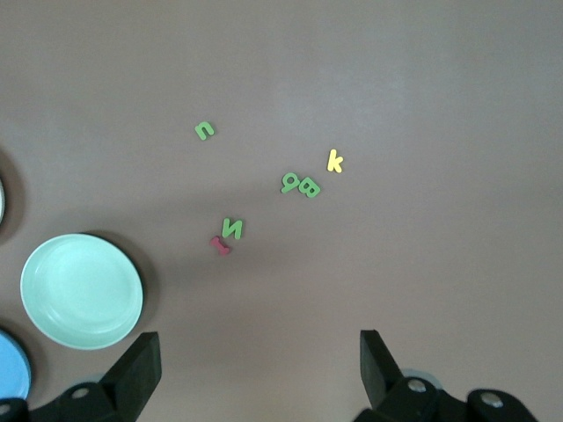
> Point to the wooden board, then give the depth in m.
There isn't a wooden board in this view.
